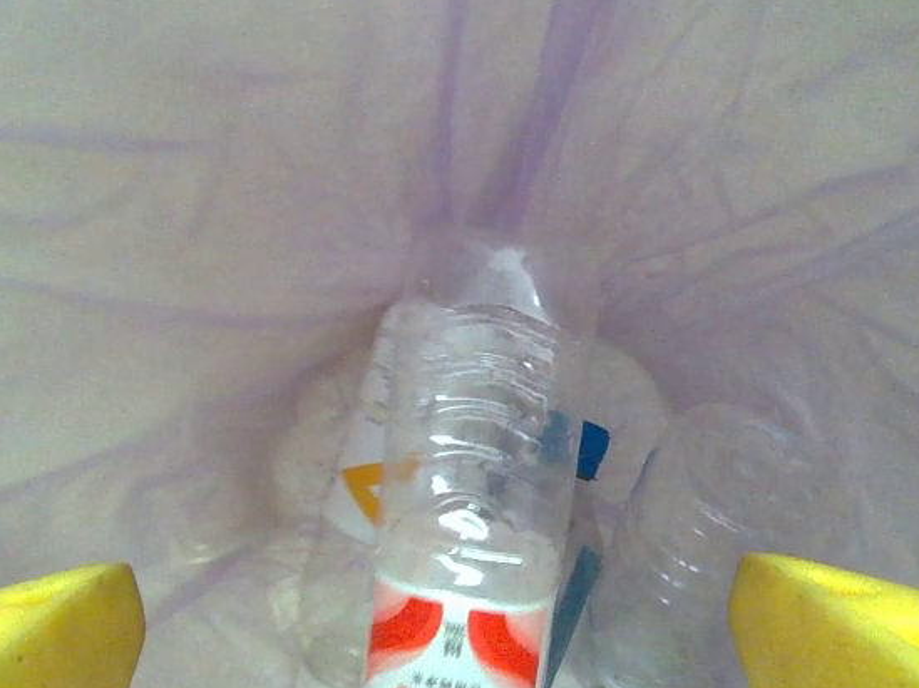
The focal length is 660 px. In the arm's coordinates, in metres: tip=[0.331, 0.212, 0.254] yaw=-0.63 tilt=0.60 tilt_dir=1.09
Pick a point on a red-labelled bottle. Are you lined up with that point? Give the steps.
Red-labelled bottle: at (469, 528)
Spot straight below the gripper: (470, 509)
Offset right in the image ≈ -0.001 m
Offset up in the image ≈ -0.006 m
Image right, in the arm's axes = (cos(yaw), sin(yaw)) = (cos(-0.63), sin(-0.63)) = (0.808, -0.589)
Image up, in the arm's axes = (-sin(yaw), cos(yaw)) = (0.589, 0.808)
Move = offset right × image right + offset up × image up = -0.001 × (0.808, -0.589) + (-0.006) × (0.589, 0.808) = (-0.004, -0.004) m
Goal = tip + move = (0.331, 0.212) + (-0.004, -0.004) = (0.327, 0.208) m
Length of the move = √((-0.004)² + (-0.004)²) = 0.006 m
Lined up (within 0.02 m)? 0.006 < 0.02, so yes
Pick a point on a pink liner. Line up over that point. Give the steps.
Pink liner: at (226, 193)
Spot straight below the gripper: (470, 509)
Offset right in the image ≈ -0.052 m
Offset up in the image ≈ 0.080 m
Image right, in the arm's axes = (cos(yaw), sin(yaw)) = (cos(-0.63), sin(-0.63)) = (0.808, -0.589)
Image up, in the arm's axes = (-sin(yaw), cos(yaw)) = (0.589, 0.808)
Move = offset right × image right + offset up × image up = -0.052 × (0.808, -0.589) + 0.080 × (0.589, 0.808) = (0.005, 0.095) m
Goal = tip + move = (0.331, 0.212) + (0.005, 0.095) = (0.336, 0.307) m
Length of the move = √(0.005² + 0.095²) = 0.095 m
Lined up before moving (within 0.02 m)? 0.095 ≥ 0.02, so no
